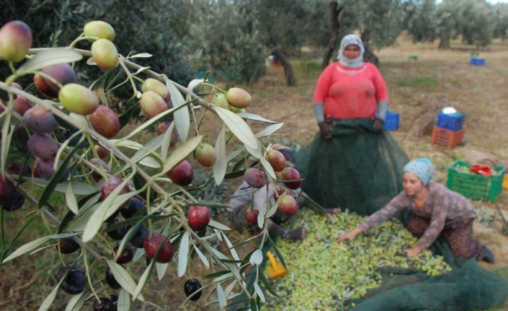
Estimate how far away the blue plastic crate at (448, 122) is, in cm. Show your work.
Endpoints: (437, 121), (464, 121)
Actual span ≈ 37.9 cm
Span in pixels = 464 - 437 = 27 px
Focal length ≈ 420 px
Distance from the camera = focal length × actual span / span in pixels = 420 × 37.9 / 27 = 589.6 cm
